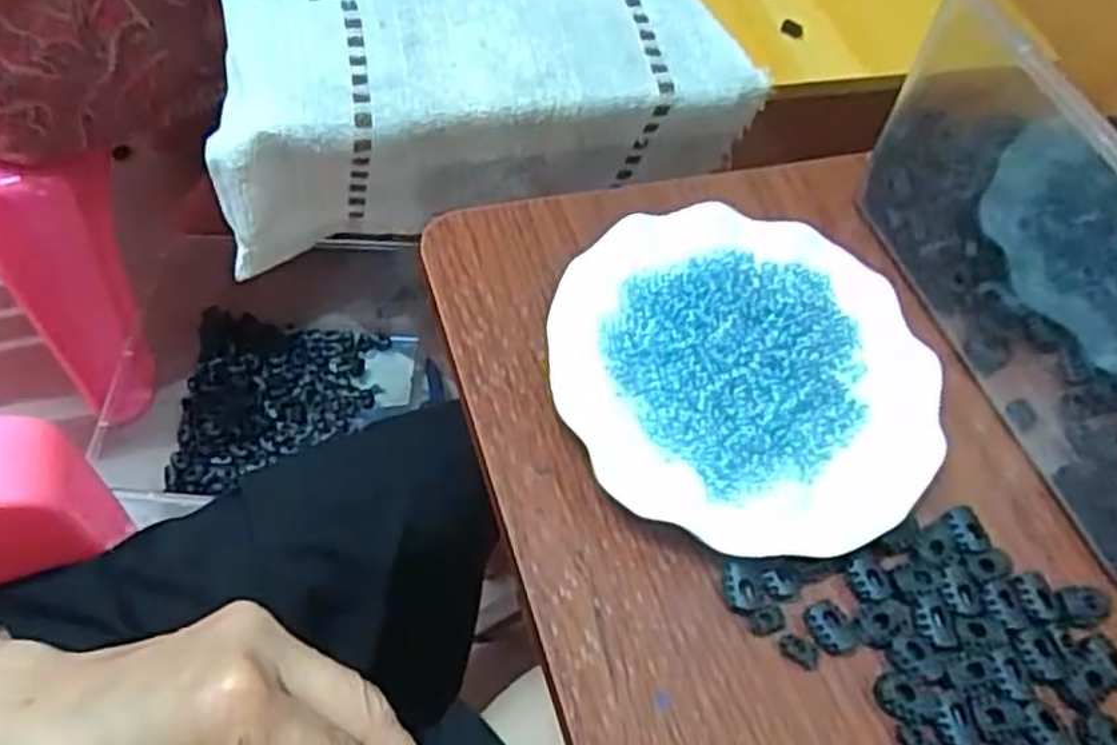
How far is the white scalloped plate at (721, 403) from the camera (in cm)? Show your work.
Opposite edges: (549, 381), (944, 381)
Real size ≈ 19.2 cm
Size in pixels = 944 − 549 = 395 px
Focal length ≈ 860 px
Depth = focal length × real size / size in pixels = 860 × 19.2 / 395 = 41.8 cm
